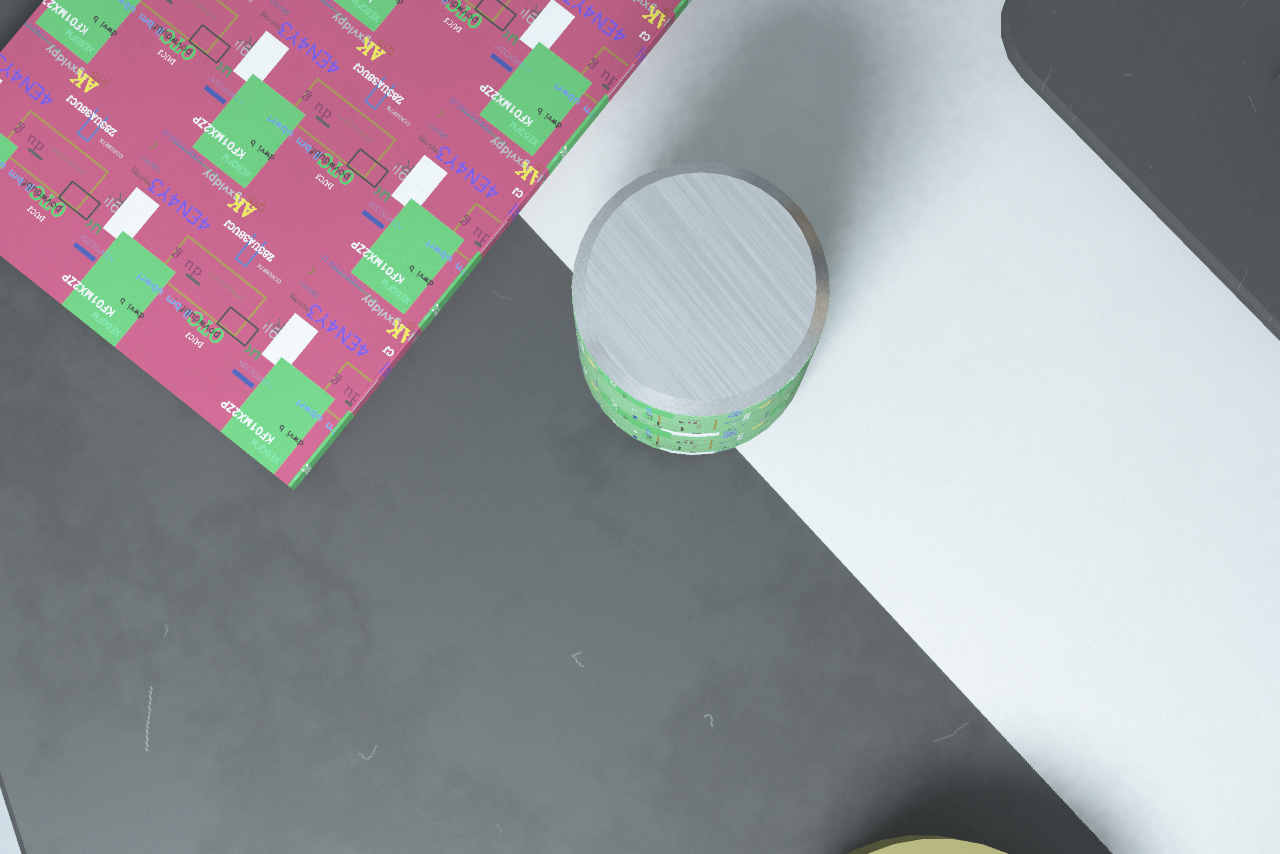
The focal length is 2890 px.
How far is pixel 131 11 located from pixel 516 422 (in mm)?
183

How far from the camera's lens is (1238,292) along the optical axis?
3.047 feet

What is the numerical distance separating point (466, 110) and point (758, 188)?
14.1 cm

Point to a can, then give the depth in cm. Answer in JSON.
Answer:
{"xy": [698, 306], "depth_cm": 82.4}

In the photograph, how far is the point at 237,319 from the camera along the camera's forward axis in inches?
36.37

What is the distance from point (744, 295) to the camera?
0.825 m

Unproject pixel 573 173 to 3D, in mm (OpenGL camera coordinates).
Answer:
(-22, 83, -941)

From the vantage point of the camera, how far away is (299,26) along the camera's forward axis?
935 millimetres

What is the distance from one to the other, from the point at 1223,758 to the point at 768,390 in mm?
211

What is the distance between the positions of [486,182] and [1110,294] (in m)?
0.205

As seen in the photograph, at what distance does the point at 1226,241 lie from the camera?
0.928 meters

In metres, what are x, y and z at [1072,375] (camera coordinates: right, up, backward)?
(0.140, 0.017, -0.933)

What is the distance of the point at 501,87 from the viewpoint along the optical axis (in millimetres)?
933

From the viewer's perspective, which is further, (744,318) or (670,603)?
(670,603)

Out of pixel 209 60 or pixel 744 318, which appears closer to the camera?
pixel 744 318

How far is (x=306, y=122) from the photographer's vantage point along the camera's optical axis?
0.931 m

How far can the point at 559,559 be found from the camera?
928mm
